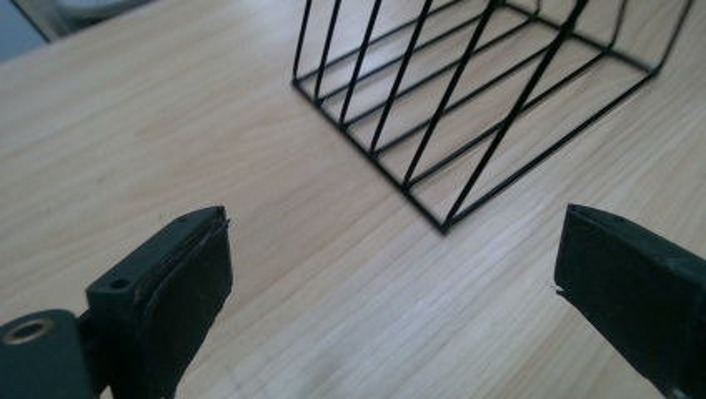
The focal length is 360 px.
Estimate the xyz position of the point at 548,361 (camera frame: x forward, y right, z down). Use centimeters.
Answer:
(15.0, 8.2, 6.8)

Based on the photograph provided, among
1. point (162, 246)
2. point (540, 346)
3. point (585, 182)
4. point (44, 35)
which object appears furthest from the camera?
point (44, 35)

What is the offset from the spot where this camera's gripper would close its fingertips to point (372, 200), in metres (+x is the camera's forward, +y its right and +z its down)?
(0.090, 0.001, -0.007)

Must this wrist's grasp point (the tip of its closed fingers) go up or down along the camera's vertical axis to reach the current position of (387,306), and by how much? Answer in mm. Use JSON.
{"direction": "down", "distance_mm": 43}

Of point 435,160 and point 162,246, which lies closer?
point 162,246

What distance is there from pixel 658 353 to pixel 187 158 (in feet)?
0.794

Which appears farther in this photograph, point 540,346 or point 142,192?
point 142,192

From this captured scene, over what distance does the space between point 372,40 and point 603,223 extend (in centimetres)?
24.3

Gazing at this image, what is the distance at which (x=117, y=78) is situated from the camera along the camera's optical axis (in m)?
0.294

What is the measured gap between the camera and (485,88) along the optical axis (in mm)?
243

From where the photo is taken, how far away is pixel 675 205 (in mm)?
183

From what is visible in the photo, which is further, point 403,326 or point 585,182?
point 585,182

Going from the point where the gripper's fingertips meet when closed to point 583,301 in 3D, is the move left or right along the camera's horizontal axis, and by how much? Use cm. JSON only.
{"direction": "right", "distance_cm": 4.6}

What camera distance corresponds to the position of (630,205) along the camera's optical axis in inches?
7.31

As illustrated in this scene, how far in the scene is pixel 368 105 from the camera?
0.246 metres

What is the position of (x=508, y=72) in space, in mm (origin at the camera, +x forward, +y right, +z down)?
(249, 108, -89)

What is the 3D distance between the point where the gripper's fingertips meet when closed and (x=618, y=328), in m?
0.063

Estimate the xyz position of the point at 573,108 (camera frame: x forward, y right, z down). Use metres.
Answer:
(0.227, 0.139, -0.058)

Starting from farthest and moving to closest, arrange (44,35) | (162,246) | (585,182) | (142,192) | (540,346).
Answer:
1. (44,35)
2. (142,192)
3. (585,182)
4. (540,346)
5. (162,246)

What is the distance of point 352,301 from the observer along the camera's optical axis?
0.566 feet

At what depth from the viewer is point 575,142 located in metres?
0.212

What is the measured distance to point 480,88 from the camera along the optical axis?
24.3cm

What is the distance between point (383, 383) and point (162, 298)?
0.116m

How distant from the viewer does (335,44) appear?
289mm

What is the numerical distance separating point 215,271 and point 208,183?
0.150 metres

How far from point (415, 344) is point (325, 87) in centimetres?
18.4

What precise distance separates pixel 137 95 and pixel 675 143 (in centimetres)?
36.3
